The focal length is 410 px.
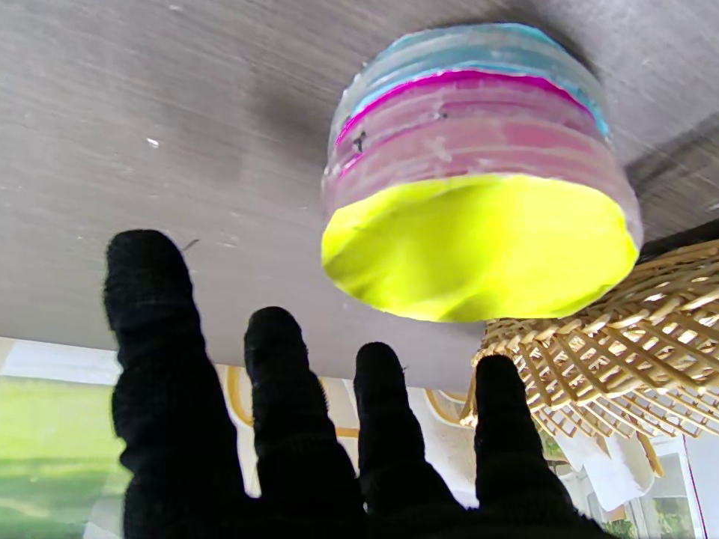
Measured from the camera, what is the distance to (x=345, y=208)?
0.10 m

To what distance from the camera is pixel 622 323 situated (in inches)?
6.99

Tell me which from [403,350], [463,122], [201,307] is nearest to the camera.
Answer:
[463,122]

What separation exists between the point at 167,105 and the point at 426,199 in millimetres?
98

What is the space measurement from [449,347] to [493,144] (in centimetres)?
34.3

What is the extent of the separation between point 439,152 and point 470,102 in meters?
0.02

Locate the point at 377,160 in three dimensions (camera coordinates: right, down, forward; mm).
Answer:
(4, -26, 97)

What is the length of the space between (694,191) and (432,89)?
0.13 metres

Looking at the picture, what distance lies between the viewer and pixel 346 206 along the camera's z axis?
0.320 feet

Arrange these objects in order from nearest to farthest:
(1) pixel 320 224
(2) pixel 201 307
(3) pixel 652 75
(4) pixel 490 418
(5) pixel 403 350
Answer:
1. (3) pixel 652 75
2. (4) pixel 490 418
3. (1) pixel 320 224
4. (2) pixel 201 307
5. (5) pixel 403 350

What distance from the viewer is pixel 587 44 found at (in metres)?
0.10

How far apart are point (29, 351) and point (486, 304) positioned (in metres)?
0.55

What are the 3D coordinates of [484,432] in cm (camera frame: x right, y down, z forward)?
(4.2, 5.4, 13.4)

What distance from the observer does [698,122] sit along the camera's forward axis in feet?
0.41

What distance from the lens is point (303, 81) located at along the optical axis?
0.407 feet

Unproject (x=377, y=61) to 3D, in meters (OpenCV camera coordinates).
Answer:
(0.005, -0.056, 0.109)

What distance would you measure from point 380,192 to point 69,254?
23.5 cm

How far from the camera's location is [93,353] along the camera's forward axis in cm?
50.9

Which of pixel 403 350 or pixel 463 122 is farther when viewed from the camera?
pixel 403 350

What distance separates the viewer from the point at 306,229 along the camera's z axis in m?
0.20

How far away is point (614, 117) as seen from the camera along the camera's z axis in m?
0.13

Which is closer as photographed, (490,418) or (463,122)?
(463,122)
